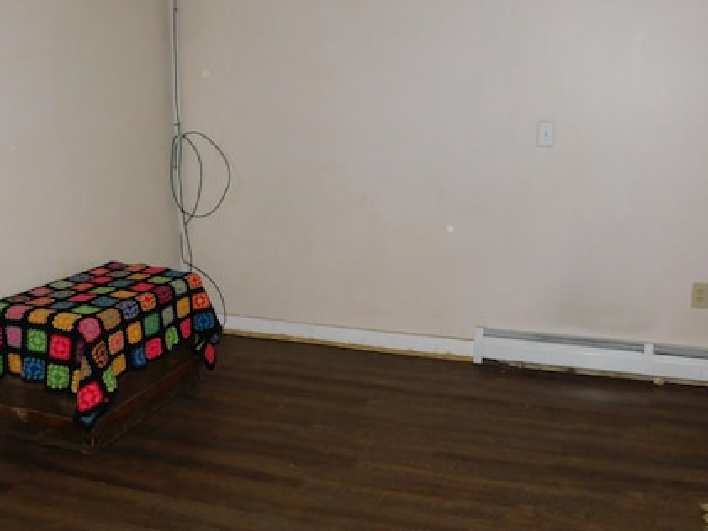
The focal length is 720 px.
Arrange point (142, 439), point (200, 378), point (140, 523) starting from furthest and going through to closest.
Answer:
point (200, 378) → point (142, 439) → point (140, 523)

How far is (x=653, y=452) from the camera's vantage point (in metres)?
2.73

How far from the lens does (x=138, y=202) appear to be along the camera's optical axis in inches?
148

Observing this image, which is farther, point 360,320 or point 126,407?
point 360,320

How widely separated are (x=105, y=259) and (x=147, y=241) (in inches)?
13.7

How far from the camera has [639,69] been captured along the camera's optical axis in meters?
3.14

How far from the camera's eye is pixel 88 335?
269 centimetres

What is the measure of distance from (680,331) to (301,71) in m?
2.27

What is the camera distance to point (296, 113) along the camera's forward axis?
3741mm

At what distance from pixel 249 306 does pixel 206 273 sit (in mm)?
320

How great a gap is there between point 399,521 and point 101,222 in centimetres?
205

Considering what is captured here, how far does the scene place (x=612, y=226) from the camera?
3332mm

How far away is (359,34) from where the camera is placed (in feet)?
11.6

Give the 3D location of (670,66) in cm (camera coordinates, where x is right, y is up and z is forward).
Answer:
(142, 89, 310)

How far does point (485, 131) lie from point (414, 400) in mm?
1323

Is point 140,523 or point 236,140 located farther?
point 236,140

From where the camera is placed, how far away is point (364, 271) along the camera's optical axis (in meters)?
3.81

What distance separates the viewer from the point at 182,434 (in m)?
2.97

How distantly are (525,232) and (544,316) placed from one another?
433mm

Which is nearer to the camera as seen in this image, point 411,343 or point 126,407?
point 126,407

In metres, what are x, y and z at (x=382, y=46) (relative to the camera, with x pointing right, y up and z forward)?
(0.14, 1.09, 3.52)

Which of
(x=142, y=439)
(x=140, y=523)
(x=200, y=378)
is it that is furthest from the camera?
(x=200, y=378)

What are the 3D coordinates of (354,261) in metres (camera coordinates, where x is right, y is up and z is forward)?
(0.00, 0.02, 3.81)
